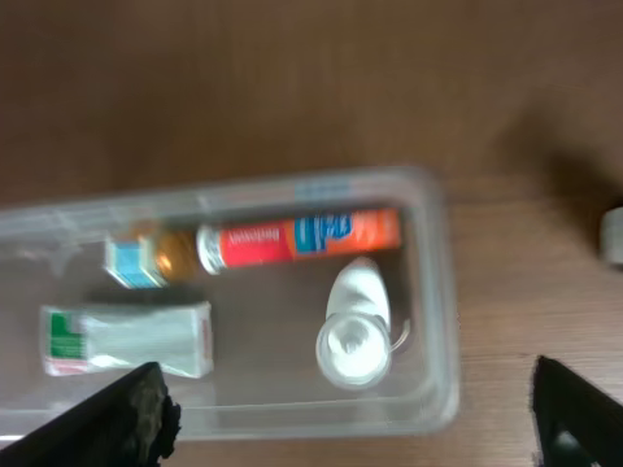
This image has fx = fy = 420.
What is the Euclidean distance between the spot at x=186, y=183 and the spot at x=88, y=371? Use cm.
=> 15.6 centimetres.
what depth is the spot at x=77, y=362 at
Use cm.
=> 31.2 centimetres.
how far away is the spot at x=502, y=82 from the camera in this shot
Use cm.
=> 29.6 centimetres.
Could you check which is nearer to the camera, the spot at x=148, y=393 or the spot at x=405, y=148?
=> The spot at x=148, y=393.
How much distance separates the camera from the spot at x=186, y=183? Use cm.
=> 34.0 centimetres.
